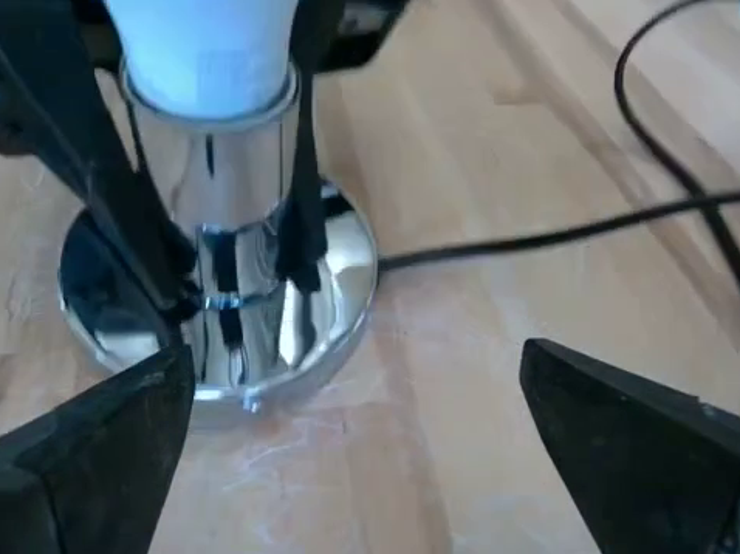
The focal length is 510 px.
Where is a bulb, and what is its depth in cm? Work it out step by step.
Pixel: (205, 47)
Edge pixels: (127, 59), (288, 59)
Apparent span = 288 − 127 = 161 px
Real span ≈ 3.1 cm
Depth = focal length × real span ÷ apparent span = 510 × 3.1 ÷ 161 = 9.8 cm
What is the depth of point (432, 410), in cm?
14.8
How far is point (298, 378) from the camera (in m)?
0.143
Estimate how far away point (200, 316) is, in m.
0.140
